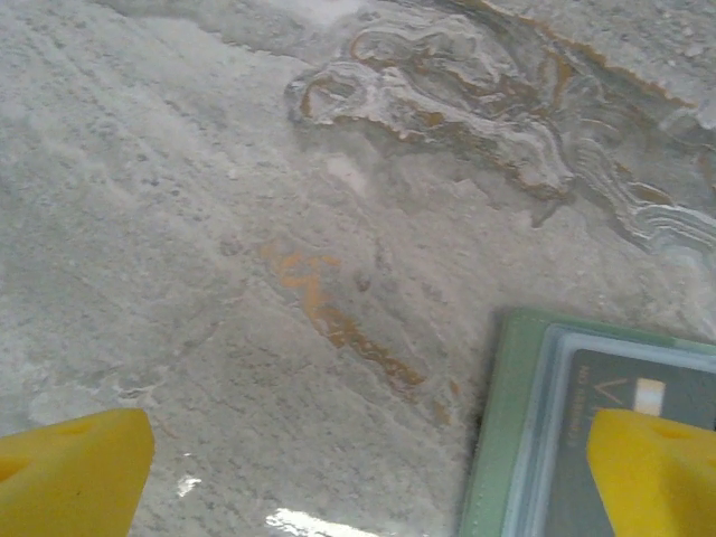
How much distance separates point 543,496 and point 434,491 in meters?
0.04

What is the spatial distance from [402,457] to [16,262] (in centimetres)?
15.0

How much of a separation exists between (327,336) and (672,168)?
5.34 inches

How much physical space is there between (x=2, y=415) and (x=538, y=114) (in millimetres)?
214

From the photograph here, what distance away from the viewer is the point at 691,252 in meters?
0.15

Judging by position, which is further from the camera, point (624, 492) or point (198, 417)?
point (198, 417)

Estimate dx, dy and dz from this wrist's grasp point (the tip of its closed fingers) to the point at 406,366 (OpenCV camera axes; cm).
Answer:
(1.3, -0.2, 5.6)

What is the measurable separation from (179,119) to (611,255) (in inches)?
6.29

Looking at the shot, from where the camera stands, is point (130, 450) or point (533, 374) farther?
point (533, 374)

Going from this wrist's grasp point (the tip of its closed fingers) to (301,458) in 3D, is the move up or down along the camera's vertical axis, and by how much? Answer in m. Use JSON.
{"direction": "down", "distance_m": 0.028}

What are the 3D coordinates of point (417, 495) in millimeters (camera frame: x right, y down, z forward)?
(18, 76, 146)

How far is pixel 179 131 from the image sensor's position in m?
0.16

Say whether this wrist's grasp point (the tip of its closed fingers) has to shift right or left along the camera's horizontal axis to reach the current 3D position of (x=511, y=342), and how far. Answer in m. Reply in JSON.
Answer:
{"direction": "right", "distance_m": 0.049}

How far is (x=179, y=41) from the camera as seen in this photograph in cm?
15.8

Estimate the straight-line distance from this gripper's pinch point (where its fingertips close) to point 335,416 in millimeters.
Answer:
58

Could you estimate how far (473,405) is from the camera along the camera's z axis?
0.486 ft

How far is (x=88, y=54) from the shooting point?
0.16m

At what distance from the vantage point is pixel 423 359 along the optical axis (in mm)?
149

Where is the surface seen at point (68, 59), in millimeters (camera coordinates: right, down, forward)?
(-107, -76, 158)

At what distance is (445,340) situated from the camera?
150 millimetres

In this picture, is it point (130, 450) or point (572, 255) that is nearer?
point (130, 450)

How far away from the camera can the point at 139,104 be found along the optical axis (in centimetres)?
15.6

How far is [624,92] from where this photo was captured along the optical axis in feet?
0.51

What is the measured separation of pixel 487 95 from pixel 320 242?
0.08m

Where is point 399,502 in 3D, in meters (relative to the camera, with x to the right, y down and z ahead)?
(0.012, 0.078, 0.146)
